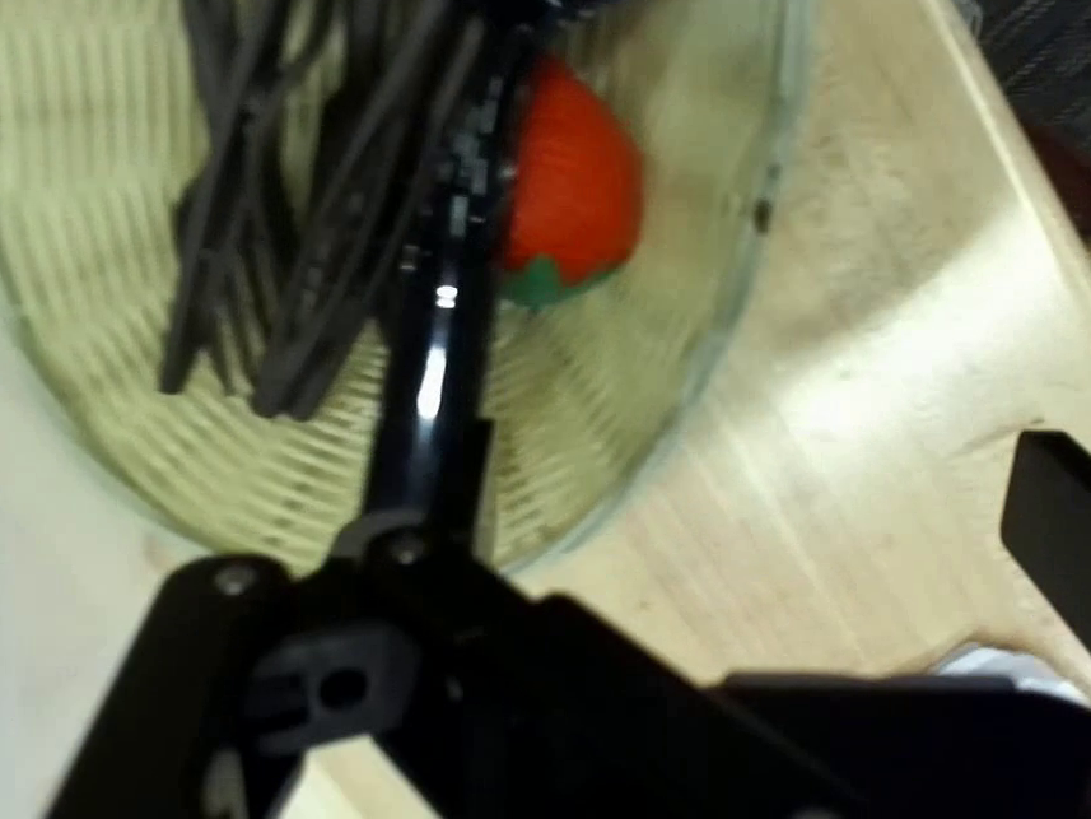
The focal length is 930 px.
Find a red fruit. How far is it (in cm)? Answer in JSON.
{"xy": [579, 182], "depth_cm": 18.4}
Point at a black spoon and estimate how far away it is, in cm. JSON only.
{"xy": [464, 220], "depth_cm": 18.1}
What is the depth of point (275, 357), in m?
0.206
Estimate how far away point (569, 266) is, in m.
0.191
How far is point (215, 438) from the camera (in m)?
0.211
